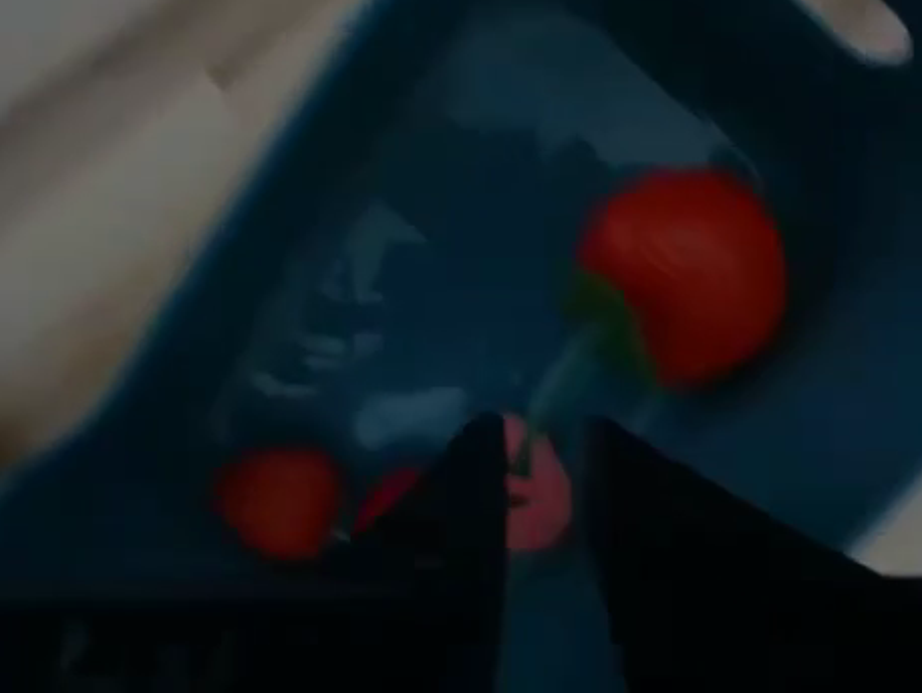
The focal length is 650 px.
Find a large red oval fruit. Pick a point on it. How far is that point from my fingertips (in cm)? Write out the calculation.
Where the fingertips would meet: pixel (544, 451), depth ≈ 11.0 cm
Large red oval fruit: pixel (683, 248), depth ≈ 11.1 cm
Forward = object depth - fingertip depth = 11.1 - 11.0 = 0.1 cm
Right of the fingertips ≈ 2.4 cm
Down from the fingertips ≈ -3.4 cm
Total distance = sqrt(forward^2 + right^2 + down^2) = sqrt(0.1^2 + 2.4^2 + (-3.4)^2) = 4.2 cm
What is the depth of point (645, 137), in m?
0.132
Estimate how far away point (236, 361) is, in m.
0.140
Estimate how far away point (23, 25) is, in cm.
13.0
